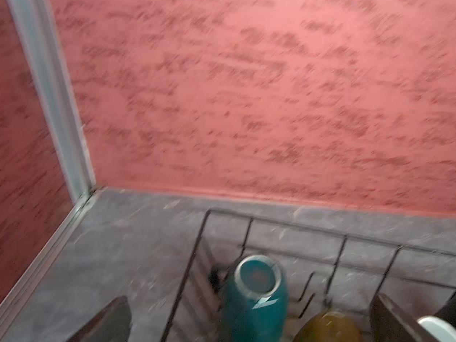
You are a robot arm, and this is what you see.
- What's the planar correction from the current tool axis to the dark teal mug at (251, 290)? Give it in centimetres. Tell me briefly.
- It's 0.1 centimeters to the right and 12.4 centimeters down.
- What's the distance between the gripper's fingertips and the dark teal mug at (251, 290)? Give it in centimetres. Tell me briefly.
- 16.3 centimeters.
